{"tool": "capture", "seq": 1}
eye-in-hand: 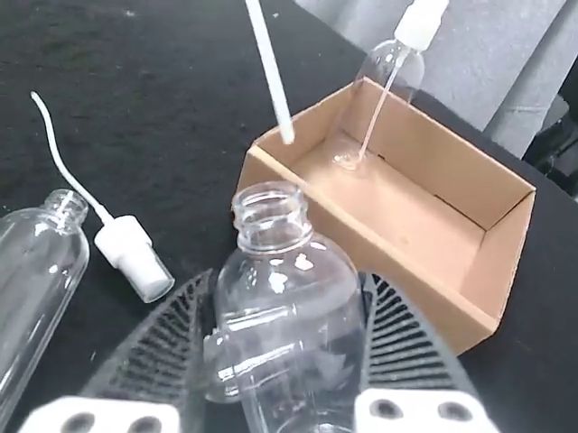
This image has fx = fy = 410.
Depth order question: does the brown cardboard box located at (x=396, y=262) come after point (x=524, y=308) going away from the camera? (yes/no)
No
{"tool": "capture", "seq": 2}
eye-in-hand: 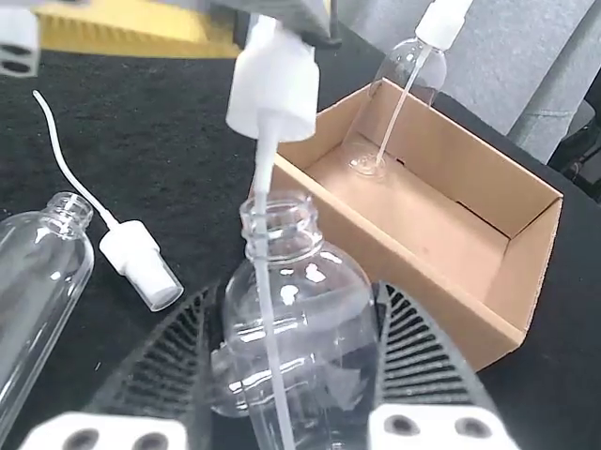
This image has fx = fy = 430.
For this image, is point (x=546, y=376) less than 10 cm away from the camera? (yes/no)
No
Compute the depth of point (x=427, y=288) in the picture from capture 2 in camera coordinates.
About 19.2 cm
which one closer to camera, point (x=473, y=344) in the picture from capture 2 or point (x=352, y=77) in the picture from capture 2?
Point (x=473, y=344) in the picture from capture 2
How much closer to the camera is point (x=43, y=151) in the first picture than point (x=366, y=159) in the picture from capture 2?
6.6 cm
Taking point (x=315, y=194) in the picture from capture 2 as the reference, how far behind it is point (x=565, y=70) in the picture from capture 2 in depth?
About 36.6 cm
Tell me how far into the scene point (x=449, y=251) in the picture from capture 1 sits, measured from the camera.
About 28.7 cm
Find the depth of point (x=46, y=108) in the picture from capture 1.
About 26.7 cm
